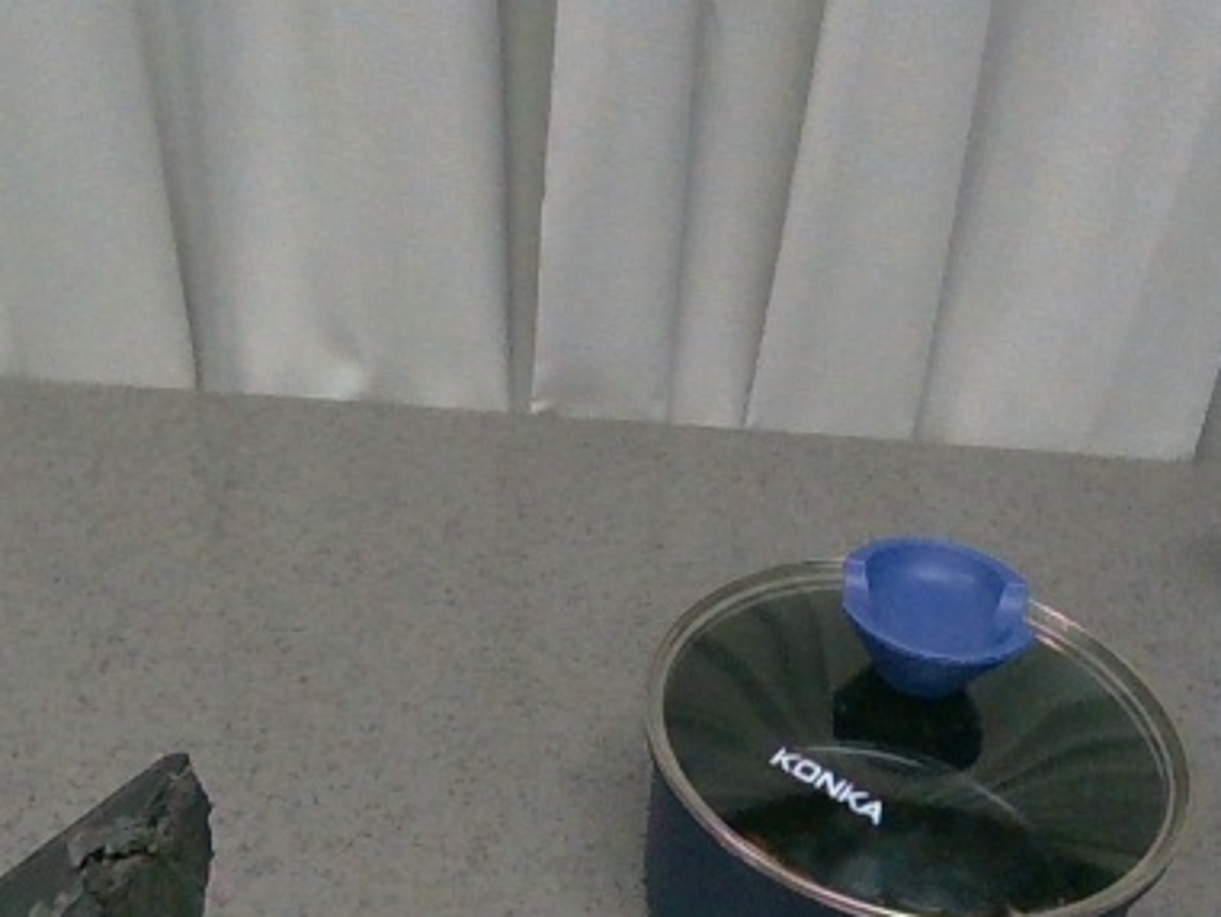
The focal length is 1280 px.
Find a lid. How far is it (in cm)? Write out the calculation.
Pixel: (831, 790)
Edges: (652, 700), (1183, 808)
Size in the image = sqrt((1183 - 652)^2 + (808 - 700)^2) = 542 px
Actual size ≈ 16.0 cm
Depth = focal length * actual size / size in the image = 1280 * 16.0 / 542 = 37.8 cm
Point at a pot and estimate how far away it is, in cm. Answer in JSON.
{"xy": [895, 876], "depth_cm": 34.0}
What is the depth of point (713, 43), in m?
0.632
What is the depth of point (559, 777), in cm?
49.0
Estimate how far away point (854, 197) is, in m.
0.651
